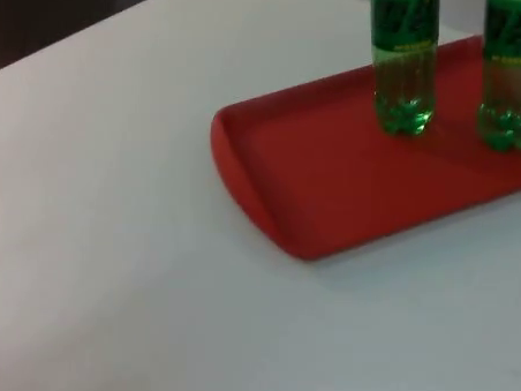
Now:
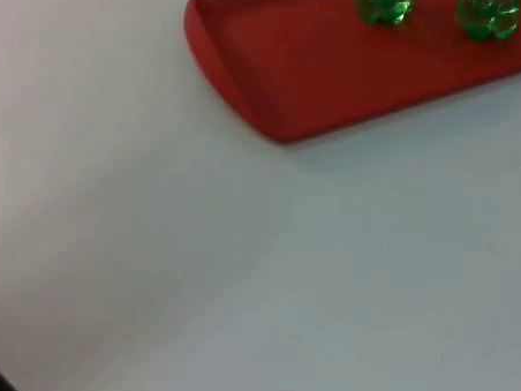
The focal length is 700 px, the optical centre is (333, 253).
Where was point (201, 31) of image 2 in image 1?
[226, 147]
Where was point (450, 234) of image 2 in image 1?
[476, 360]
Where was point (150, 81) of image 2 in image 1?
[176, 196]
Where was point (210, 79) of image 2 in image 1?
[234, 195]
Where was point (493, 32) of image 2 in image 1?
[514, 143]
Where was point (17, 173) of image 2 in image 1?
[45, 295]
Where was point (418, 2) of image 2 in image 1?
[438, 112]
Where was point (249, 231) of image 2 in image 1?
[272, 356]
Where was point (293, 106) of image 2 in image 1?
[316, 221]
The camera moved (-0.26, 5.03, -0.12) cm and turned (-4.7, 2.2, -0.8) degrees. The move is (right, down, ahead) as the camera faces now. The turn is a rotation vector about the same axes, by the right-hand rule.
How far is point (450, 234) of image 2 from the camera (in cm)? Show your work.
In image 1: (476, 360)
Lens distortion: small
Corrected for the turn = (476, 360) rotated by (4.7, -2.2, 0.8) degrees = (446, 303)
Disparity in y = 303 - 234 = 69 px
Pixels from centre = 303 - 253 = 50 px
Depth = (focal length * move down - pixels from centre * move ahead) / disparity = (700 * 5.03 - 50 * (-0.12)) / 69 = (3521 - (-6)) / 69 = 3527 / 69 = 51.1 cm
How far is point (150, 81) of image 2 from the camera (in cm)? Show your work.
In image 1: (176, 196)
Lens distortion: small
Corrected for the turn = (176, 196) rotated by (4.7, -2.2, 0.8) degrees = (147, 134)
Disparity in y = 134 - 81 = 53 px
Pixels from centre = 134 - 253 = -119 px
Depth = (focal length * move down - pixels from centre * move ahead) / disparity = (700 * 5.03 - (-119) * (-0.12)) / 53 = (3521 - 14.28) / 53 = 3506.72 / 53 = 66.2 cm
